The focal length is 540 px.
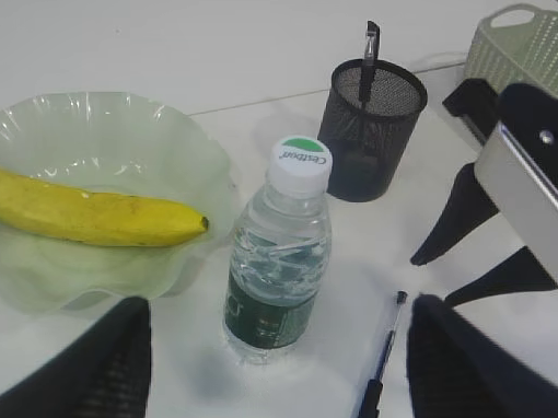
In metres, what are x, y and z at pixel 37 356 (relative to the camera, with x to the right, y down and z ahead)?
(-0.162, 0.099, 0.366)

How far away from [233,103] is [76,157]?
0.184 m

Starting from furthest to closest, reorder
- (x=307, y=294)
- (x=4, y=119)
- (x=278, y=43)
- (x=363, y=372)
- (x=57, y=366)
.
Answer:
(x=278, y=43), (x=4, y=119), (x=363, y=372), (x=307, y=294), (x=57, y=366)

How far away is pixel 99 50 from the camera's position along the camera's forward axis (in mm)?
609

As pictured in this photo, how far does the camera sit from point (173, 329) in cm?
39.3

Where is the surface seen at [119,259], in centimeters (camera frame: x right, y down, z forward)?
(-12.5, 4.0, 42.2)

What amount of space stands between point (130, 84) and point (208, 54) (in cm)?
11.1

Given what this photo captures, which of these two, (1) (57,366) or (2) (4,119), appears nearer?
(1) (57,366)

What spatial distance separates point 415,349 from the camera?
11.5cm

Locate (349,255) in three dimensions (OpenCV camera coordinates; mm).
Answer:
(61, 40, 466)

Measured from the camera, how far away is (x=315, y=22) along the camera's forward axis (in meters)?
0.729

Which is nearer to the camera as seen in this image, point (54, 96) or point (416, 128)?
point (54, 96)

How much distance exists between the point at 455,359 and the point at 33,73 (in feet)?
1.893

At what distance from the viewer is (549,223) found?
20.9 cm

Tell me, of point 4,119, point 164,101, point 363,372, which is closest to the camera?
point 363,372

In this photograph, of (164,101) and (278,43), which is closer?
(164,101)

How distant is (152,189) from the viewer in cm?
47.2

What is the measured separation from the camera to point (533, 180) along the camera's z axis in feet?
0.683

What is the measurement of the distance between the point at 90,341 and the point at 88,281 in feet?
1.089

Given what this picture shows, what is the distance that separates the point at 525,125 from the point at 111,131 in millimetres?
361

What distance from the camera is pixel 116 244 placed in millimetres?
417

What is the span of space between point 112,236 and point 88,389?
336 millimetres

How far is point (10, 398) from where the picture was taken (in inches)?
3.11
